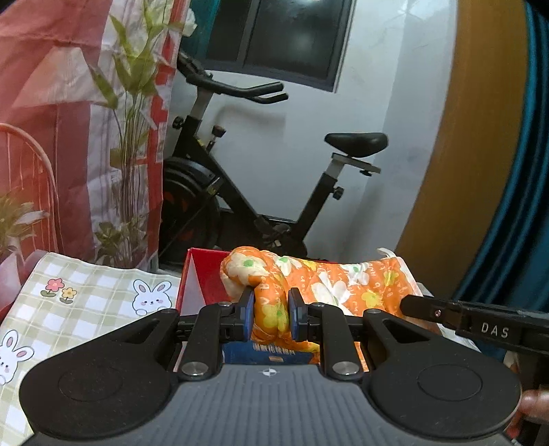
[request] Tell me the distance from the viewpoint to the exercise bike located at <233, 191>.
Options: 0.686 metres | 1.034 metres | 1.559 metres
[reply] 1.034 metres
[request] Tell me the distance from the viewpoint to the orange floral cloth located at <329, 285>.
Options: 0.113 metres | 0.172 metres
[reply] 0.172 metres
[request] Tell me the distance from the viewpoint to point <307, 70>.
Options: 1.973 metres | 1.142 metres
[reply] 1.142 metres
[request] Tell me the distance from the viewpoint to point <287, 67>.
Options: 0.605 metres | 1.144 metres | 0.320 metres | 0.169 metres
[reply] 1.144 metres
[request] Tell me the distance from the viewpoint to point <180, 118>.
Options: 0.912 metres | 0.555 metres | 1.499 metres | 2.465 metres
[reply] 0.912 metres
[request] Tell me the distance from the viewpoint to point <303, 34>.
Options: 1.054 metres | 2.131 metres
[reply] 1.054 metres
